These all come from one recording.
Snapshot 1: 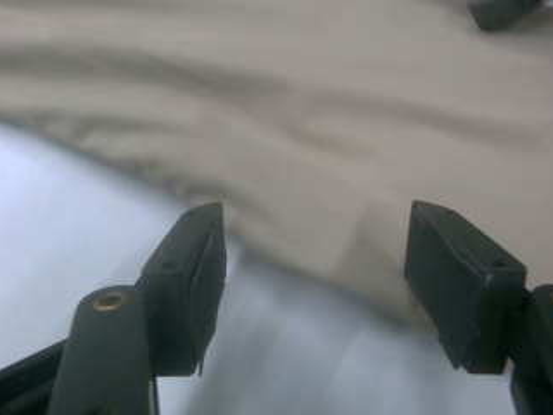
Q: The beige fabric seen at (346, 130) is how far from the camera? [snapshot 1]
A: About 164 mm
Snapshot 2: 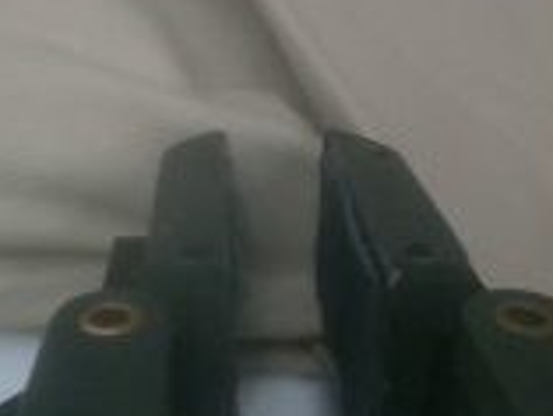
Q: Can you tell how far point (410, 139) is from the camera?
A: About 119 mm
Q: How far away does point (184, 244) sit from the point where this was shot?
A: About 78 mm
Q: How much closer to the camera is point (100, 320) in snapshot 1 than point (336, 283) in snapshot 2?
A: 28 mm
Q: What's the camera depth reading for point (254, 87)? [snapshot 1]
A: About 167 mm
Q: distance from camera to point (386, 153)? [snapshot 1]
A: About 161 mm
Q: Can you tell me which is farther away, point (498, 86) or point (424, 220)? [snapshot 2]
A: Point (498, 86)
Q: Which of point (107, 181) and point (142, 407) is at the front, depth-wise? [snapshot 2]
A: Point (142, 407)
